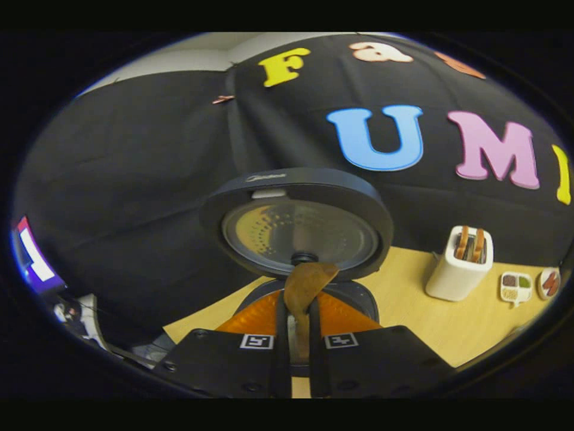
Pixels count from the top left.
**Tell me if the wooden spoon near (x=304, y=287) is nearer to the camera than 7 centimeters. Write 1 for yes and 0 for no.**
0

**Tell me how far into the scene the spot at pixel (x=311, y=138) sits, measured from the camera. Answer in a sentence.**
The spot at pixel (x=311, y=138) appears at a camera distance of 65.5 centimeters.

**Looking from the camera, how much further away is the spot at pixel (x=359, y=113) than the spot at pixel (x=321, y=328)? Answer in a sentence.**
With the spot at pixel (x=321, y=328) set to zero depth, the spot at pixel (x=359, y=113) sits at 39.7 centimeters.

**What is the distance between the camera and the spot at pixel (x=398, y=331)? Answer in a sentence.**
Relative to the camera, the spot at pixel (x=398, y=331) sits at a depth of 5.7 centimeters.

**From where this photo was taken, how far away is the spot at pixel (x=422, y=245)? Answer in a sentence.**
Looking through the camera, the spot at pixel (x=422, y=245) is about 53.4 centimeters away.

